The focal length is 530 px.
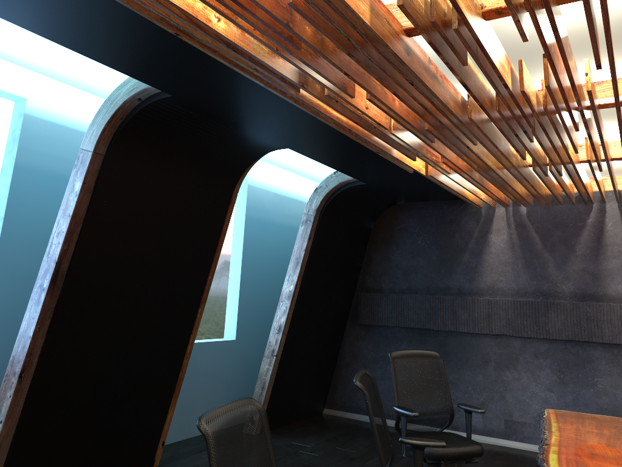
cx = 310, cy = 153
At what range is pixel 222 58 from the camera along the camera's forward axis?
2.97m

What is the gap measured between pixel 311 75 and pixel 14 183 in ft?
10.4

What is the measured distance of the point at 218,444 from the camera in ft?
6.35

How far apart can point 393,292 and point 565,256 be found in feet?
7.72

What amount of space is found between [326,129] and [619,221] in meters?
4.21

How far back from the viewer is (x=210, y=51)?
114 inches

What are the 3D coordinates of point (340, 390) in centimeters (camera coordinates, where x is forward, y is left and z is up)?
(775, -43, -345)

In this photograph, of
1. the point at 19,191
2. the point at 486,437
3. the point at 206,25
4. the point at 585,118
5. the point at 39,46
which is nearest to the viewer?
the point at 206,25

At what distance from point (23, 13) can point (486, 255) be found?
6.19 m

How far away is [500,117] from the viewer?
3.90 m

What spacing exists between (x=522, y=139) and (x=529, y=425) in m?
4.19

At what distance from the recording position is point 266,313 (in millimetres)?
7653

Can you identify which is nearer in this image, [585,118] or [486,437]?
[585,118]

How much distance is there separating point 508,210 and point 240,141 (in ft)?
13.3

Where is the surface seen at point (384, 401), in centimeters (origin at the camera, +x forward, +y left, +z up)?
(739, -102, -344)

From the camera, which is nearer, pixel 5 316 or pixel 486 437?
pixel 5 316

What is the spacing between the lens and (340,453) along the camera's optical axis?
5867mm

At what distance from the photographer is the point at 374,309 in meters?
7.75

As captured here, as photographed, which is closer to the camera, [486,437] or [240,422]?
[240,422]

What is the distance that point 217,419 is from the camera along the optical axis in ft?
6.69

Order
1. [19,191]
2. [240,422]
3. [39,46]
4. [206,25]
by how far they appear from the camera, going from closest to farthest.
[240,422], [206,25], [39,46], [19,191]

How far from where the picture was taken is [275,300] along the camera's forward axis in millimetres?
7879

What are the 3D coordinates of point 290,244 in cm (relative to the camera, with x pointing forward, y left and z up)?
(836, 32, -143)
